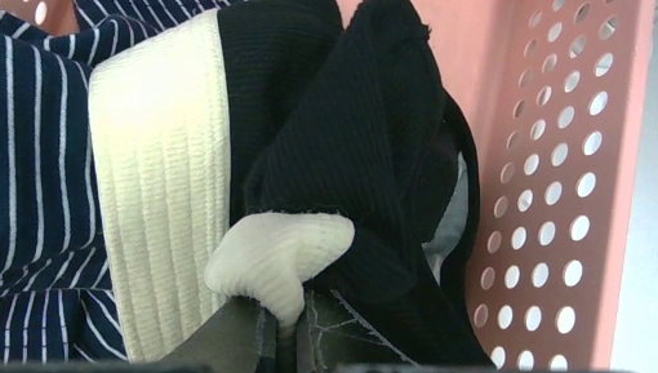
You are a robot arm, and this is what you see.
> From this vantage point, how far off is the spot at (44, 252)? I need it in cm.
12.9
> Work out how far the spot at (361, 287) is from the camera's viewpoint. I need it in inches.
5.1
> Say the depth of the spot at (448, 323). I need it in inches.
6.4
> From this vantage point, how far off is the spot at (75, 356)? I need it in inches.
6.8
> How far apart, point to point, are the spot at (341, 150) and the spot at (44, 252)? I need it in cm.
7.5
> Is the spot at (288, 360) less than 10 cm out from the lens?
Yes
